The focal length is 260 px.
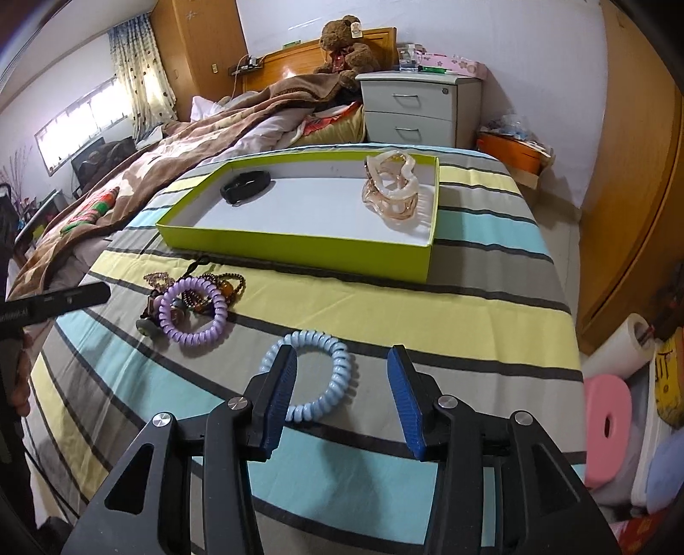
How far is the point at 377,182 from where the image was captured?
0.659 feet

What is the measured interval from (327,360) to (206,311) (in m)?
0.103

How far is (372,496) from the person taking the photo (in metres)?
0.093

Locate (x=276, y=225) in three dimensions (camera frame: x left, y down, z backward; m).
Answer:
(0.059, -0.057, -0.237)

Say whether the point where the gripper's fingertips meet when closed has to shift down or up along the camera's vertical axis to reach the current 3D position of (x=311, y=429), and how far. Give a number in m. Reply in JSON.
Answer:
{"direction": "down", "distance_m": 0.037}

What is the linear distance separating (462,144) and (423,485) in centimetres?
107.6

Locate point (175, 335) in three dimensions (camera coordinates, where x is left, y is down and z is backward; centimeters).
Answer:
(11.5, 3.4, -15.5)

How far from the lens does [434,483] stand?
0.092 metres

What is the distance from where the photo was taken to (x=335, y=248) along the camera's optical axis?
6.67 inches

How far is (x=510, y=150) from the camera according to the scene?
31.83 inches

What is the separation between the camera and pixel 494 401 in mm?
112

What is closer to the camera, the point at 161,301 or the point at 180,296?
the point at 161,301

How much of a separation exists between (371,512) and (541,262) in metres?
0.207

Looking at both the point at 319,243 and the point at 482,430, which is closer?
the point at 482,430

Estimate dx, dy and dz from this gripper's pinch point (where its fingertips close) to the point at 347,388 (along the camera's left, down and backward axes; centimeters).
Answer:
(-0.3, 1.8, -0.4)

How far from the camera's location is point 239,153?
0.639 m

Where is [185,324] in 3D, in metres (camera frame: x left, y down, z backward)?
(0.120, 0.029, -0.177)

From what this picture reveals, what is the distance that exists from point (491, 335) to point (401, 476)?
9.5 centimetres

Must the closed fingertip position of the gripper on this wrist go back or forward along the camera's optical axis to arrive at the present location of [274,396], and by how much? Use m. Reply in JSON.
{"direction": "back", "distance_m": 0.048}

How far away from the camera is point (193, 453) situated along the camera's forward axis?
62 millimetres

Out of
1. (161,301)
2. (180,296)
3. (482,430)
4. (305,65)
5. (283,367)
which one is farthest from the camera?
(305,65)

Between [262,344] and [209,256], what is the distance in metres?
0.120

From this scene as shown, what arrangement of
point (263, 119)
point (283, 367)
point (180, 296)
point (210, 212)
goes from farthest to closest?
point (263, 119)
point (210, 212)
point (180, 296)
point (283, 367)

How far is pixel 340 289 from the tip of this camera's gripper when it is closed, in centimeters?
6.0

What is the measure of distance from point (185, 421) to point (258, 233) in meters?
0.141

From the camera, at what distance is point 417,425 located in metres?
0.069
